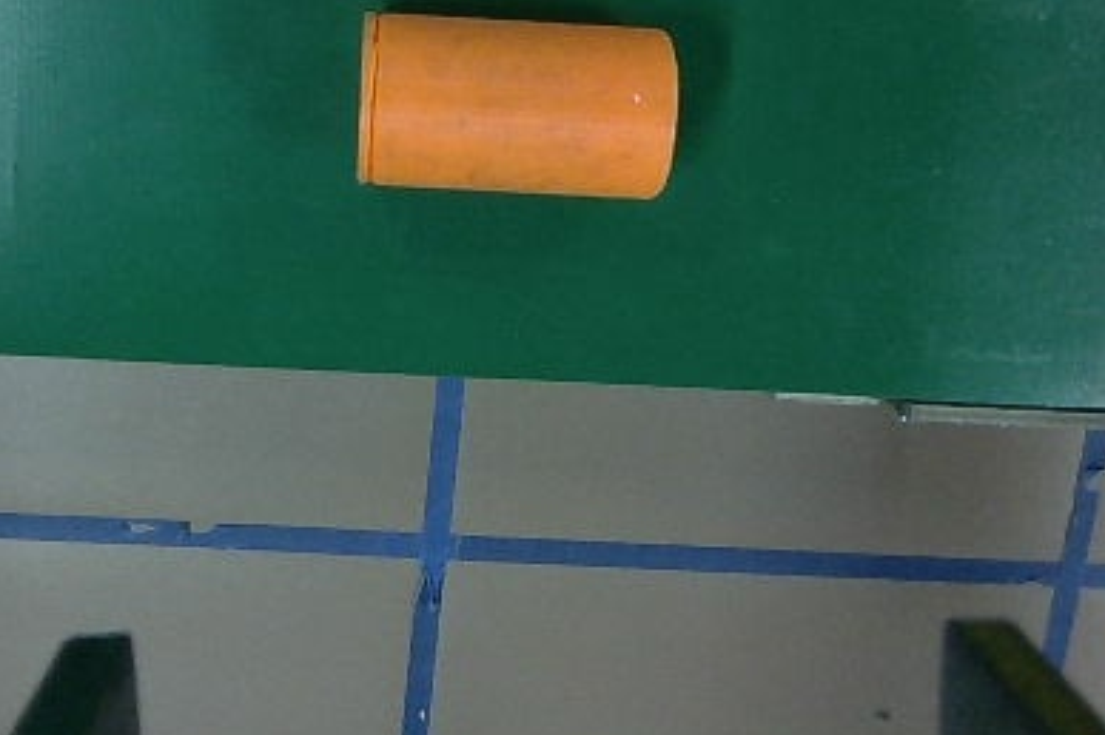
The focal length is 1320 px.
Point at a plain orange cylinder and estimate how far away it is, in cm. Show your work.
Location: (499, 106)
Opposite edges: (363, 98), (676, 115)
Apparent span = √((676 - 363)² + (115 - 98)²) = 313 px
True span ≈ 8.0 cm
Distance = focal length × true span / apparent span = 1320 × 8.0 / 313 = 33.7 cm
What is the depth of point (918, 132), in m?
0.378
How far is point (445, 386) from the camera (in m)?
0.462
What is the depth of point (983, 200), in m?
0.383
